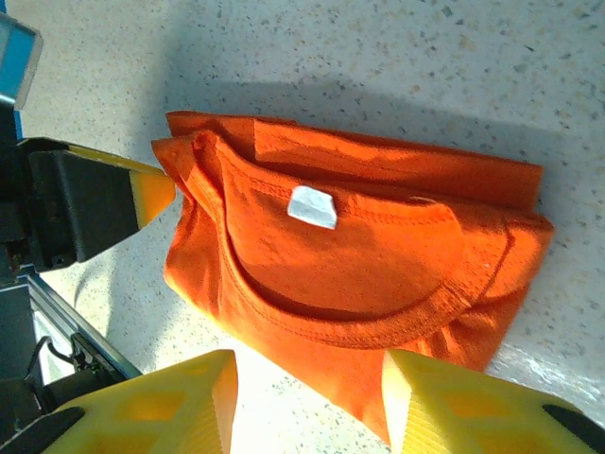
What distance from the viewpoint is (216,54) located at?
0.25 meters

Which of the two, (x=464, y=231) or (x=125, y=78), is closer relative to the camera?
(x=464, y=231)

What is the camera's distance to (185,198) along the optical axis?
25.6 cm

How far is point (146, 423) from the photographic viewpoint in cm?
5.9

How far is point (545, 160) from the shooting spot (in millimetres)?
143

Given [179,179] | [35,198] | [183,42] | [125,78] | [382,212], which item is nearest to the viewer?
[382,212]

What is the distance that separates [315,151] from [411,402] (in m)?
0.13

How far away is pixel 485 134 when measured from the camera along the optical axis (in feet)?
0.51

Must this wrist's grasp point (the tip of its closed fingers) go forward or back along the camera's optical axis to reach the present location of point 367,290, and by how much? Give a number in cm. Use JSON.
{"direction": "forward", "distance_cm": 7.9}

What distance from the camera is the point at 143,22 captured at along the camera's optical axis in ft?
0.98

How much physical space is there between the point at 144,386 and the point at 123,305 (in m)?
0.39

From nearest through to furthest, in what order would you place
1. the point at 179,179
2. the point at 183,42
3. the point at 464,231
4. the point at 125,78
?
the point at 464,231, the point at 179,179, the point at 183,42, the point at 125,78

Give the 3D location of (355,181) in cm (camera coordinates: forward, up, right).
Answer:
(16.9, 2.3, 2.4)

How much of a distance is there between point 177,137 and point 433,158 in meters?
0.15

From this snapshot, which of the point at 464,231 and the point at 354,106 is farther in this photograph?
the point at 354,106

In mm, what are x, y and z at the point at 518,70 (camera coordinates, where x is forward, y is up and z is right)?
(144, 63, 84)

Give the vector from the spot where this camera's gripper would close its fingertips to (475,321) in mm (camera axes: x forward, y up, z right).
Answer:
(56, -2, 68)

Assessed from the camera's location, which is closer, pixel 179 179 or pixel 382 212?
pixel 382 212

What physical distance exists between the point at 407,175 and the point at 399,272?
0.04m

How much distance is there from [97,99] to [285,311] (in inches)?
12.61

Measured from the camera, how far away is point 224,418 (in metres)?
0.08

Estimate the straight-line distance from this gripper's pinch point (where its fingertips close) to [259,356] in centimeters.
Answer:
19.7

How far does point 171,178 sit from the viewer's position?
0.766ft

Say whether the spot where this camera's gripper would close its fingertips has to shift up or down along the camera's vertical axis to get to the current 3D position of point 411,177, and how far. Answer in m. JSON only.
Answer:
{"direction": "up", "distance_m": 0.057}

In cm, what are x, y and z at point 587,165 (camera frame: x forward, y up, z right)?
(13.5, 2.4, 10.5)

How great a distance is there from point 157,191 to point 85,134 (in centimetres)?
25.5

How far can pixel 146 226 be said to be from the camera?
35.3 cm
